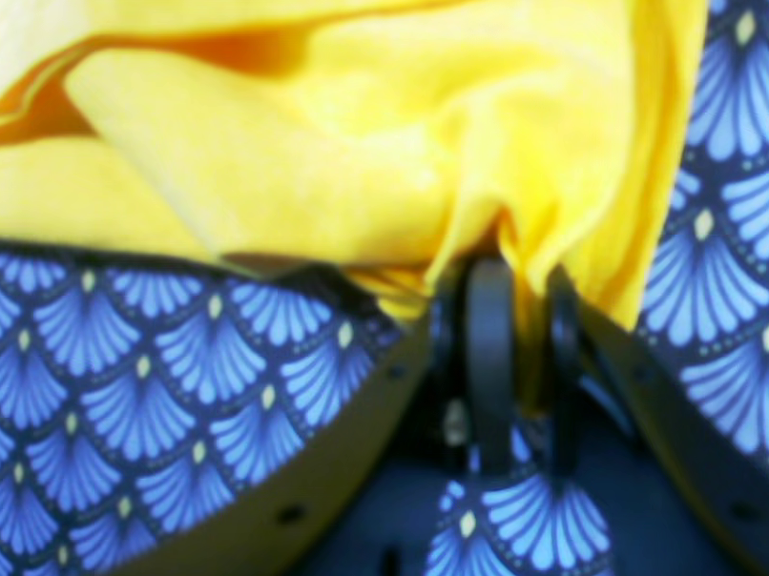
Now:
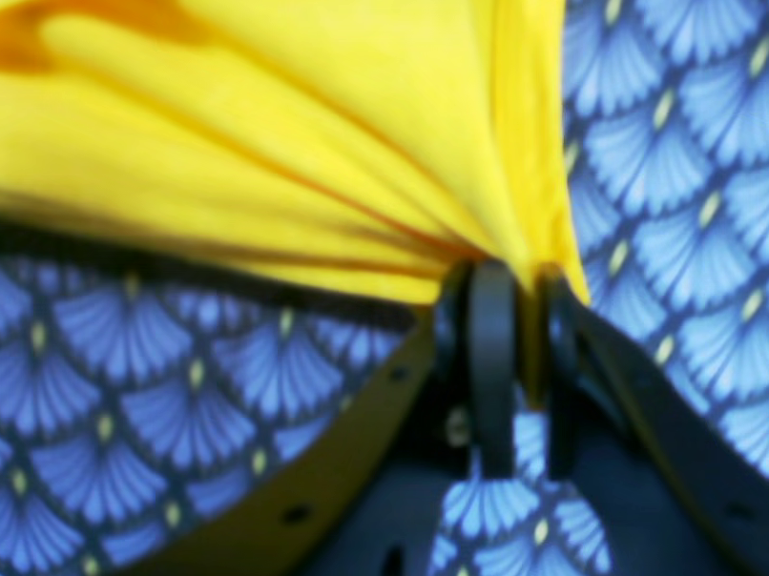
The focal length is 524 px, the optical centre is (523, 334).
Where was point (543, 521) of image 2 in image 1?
out of view
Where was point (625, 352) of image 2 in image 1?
on the gripper
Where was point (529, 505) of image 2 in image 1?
out of view
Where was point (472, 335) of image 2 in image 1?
on the gripper
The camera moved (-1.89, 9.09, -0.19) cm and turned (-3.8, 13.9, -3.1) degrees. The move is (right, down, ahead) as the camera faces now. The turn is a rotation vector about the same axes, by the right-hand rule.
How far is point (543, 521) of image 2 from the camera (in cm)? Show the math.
Same point in image 1: out of view, so can't triangulate
Depth ≈ 14.5 cm
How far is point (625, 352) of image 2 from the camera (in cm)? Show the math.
Same point in image 1: it moves with the camera, so can't triangulate
Depth ≈ 8.9 cm
